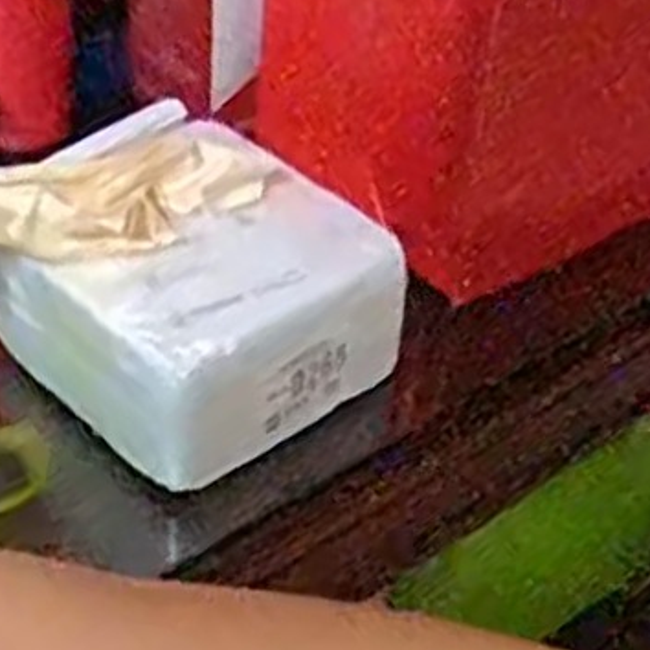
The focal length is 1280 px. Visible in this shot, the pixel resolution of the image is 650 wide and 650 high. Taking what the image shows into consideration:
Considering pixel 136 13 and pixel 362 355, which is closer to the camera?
pixel 362 355

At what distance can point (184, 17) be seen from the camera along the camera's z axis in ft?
2.485

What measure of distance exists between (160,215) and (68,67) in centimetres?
21.7

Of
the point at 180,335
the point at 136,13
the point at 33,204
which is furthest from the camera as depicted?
the point at 136,13

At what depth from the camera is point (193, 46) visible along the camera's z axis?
0.770m

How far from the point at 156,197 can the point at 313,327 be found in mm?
93

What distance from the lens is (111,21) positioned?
0.759 meters

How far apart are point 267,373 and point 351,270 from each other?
0.216 ft

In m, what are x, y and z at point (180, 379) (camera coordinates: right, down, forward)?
(-0.059, 0.022, 0.527)

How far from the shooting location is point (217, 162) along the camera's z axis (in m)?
0.599

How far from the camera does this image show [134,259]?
1.798 feet

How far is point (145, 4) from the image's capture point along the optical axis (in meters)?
0.759

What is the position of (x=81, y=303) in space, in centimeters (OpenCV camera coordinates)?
(-10.3, -0.9, 54.5)

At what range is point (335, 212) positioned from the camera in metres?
0.609

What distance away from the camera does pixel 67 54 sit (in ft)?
2.464

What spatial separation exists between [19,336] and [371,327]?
166mm

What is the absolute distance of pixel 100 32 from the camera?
0.757m

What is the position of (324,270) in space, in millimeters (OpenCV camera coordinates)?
(-1, -24, 578)

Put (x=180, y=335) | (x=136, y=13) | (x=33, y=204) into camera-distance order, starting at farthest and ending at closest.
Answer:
(x=136, y=13) > (x=33, y=204) > (x=180, y=335)

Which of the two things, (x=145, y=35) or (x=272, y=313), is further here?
(x=145, y=35)

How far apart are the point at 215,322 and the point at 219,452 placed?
0.063m

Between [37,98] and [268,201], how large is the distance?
0.699 ft
